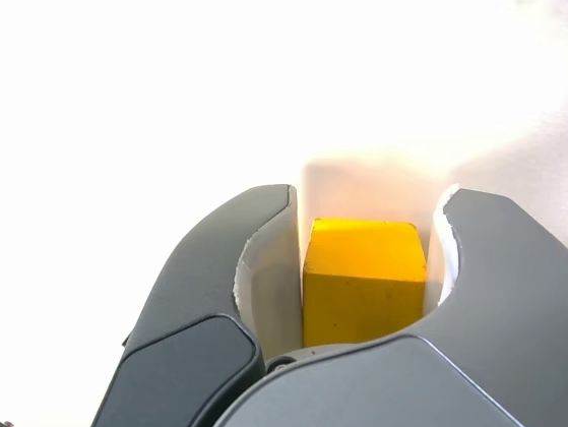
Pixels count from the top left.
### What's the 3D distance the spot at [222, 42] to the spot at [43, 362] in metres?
0.246

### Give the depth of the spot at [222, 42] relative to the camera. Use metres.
0.145

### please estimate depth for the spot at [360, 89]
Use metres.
0.142

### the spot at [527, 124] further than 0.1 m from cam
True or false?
true

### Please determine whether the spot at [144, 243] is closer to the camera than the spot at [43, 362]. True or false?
true

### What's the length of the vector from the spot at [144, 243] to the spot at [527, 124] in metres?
0.171

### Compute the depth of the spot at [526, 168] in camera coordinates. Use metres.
0.140

